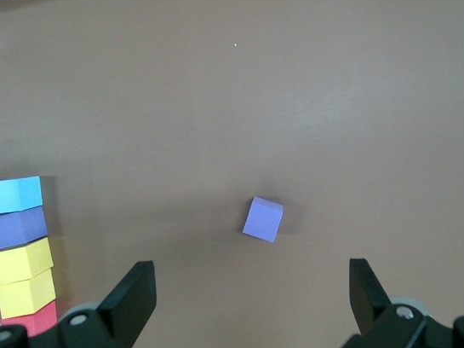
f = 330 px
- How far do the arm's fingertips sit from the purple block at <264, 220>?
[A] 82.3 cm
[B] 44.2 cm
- B
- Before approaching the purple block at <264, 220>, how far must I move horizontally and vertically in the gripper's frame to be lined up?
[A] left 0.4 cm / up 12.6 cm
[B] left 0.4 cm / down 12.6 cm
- B
